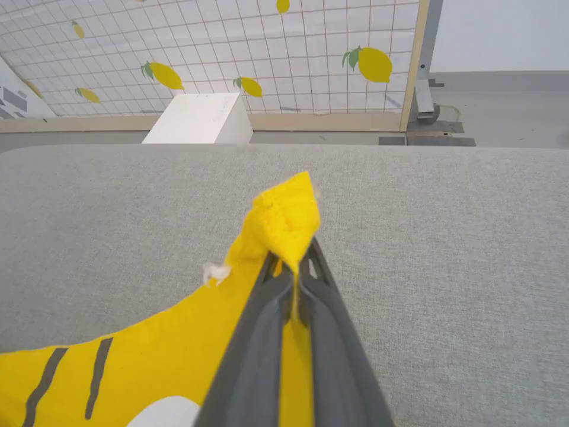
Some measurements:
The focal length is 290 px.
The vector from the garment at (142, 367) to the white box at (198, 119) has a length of 722 millimeters.
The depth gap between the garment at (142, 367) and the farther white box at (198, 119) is 606 millimeters.
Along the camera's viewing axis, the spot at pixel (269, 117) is 907 millimeters out.
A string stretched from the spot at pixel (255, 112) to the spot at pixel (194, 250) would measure 715 millimeters.
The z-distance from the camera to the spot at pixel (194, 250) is 273 millimeters.
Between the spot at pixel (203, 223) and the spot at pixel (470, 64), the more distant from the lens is the spot at pixel (470, 64).
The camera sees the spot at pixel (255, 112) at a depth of 899 millimeters.
